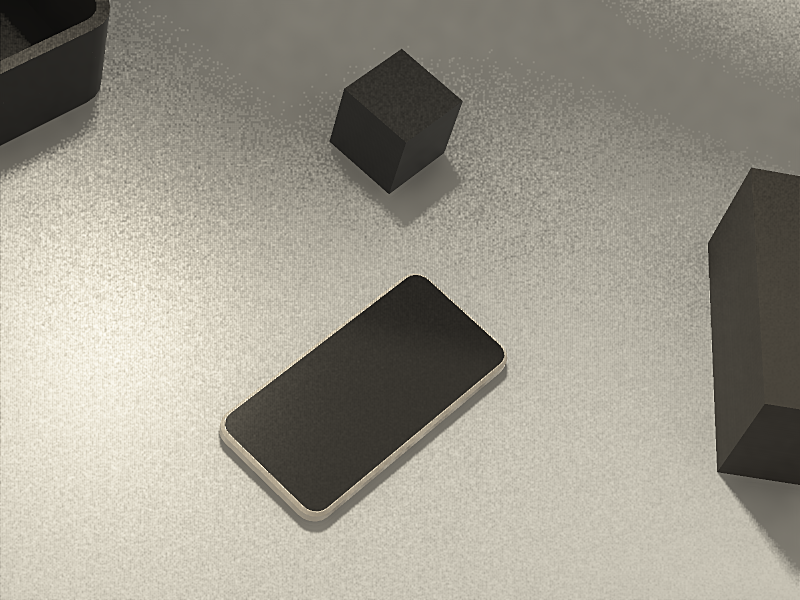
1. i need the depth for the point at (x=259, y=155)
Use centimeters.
104.8 cm.
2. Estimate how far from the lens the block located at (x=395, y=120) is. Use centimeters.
102.1 cm.
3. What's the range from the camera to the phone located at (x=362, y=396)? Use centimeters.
96.7 cm.
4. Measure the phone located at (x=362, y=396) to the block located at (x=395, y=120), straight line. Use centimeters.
15.2 cm.
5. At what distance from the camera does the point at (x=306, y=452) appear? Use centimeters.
94.3 cm.
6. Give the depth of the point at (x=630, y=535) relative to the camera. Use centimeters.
96.4 cm.
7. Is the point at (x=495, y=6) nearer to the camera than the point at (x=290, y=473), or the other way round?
The point at (x=290, y=473).
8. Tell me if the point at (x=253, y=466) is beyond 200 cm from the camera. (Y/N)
N.
